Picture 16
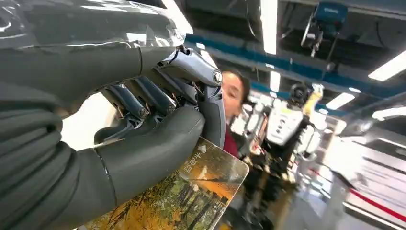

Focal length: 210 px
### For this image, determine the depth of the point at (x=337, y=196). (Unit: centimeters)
251.3 cm.

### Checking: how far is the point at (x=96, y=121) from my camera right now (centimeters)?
51.4 cm.

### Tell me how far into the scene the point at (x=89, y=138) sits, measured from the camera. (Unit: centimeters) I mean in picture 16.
51.6 cm.

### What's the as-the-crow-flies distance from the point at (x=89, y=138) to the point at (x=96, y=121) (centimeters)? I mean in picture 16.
4.5 cm.

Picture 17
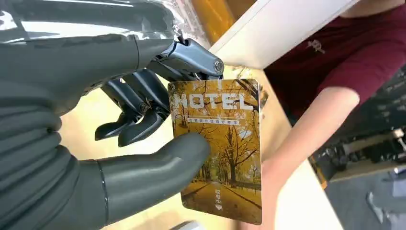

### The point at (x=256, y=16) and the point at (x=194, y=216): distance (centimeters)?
27.4 cm.

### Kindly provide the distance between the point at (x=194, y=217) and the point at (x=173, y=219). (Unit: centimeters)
2.6 cm.

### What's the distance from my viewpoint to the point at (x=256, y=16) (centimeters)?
29.0 cm.

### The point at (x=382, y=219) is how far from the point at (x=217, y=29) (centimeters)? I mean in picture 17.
307.9 cm.

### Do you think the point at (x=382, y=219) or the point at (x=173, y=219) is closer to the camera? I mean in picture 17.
The point at (x=173, y=219).

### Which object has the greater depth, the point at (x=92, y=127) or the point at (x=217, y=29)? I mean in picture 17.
The point at (x=217, y=29).

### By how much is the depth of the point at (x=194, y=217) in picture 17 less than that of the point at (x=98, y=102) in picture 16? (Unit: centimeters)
27.7 cm.

